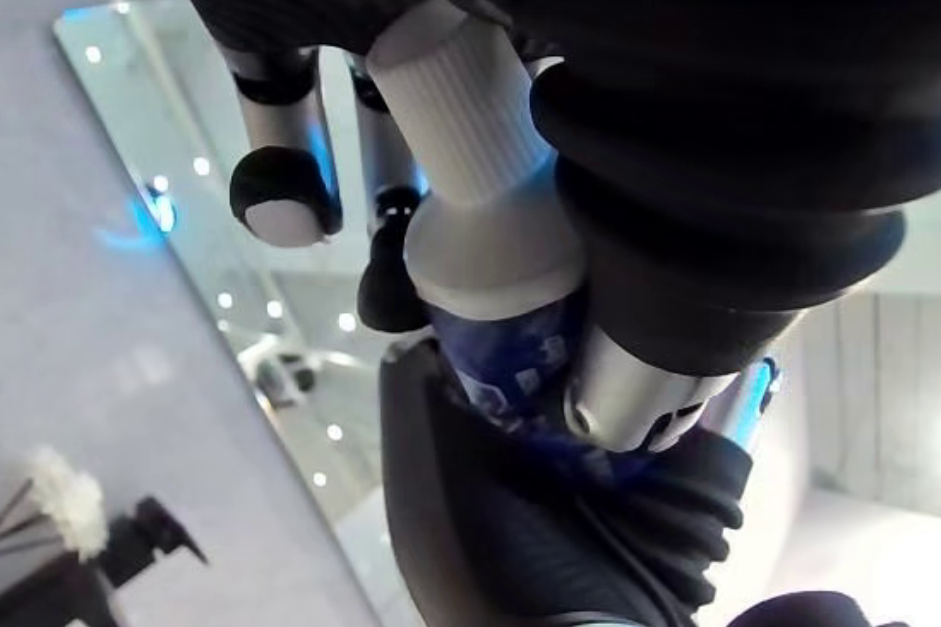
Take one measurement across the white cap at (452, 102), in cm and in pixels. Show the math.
Physical span ≈ 2.2 cm
Opposite edges: (401, 130), (521, 67)
Span in the image = sqrt((521 - 401)^2 + (130 - 67)^2) = 136 px
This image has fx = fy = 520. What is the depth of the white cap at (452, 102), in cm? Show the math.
Distance from the camera = focal length * physical span / span in the image = 520 * 2.2 / 136 = 8.4 cm
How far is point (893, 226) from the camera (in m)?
0.065
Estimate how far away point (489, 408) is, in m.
0.123
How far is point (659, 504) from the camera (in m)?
0.150
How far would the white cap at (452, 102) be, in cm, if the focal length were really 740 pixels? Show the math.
Distance from the camera = focal length * physical span / span in the image = 740 * 2.2 / 136 = 12.0 cm
